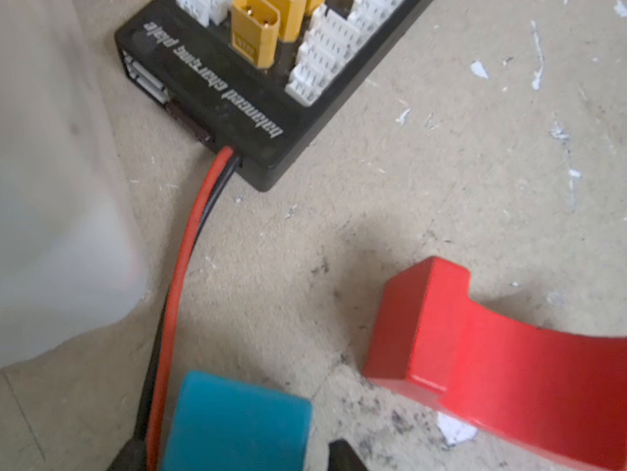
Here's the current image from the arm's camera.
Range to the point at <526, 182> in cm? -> 15.5 centimeters
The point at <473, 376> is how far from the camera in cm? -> 11.6 centimeters
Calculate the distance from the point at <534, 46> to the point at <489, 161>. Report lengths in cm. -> 5.4 centimeters
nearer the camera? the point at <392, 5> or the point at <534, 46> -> The point at <392, 5>
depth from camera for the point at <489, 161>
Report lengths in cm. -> 15.5 centimeters
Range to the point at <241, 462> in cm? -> 8.0 centimeters
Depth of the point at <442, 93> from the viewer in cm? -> 16.0 centimeters
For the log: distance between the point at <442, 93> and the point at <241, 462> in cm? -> 13.7 centimeters
